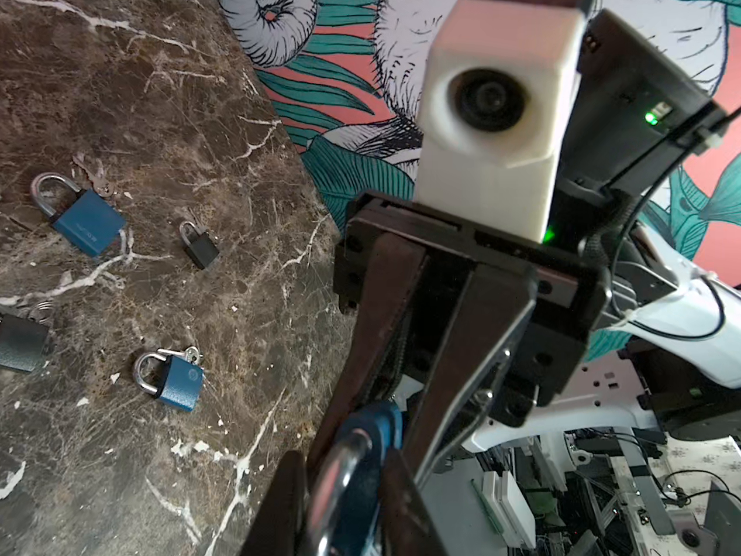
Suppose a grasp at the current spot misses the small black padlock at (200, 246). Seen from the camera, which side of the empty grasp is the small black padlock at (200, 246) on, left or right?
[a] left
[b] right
a
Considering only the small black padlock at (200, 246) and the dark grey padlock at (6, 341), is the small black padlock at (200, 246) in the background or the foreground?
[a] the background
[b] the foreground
a
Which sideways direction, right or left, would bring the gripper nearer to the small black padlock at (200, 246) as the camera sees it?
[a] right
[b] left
b
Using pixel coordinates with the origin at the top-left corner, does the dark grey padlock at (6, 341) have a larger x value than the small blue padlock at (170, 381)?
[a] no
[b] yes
a
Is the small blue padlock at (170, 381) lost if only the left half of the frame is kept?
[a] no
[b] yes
a
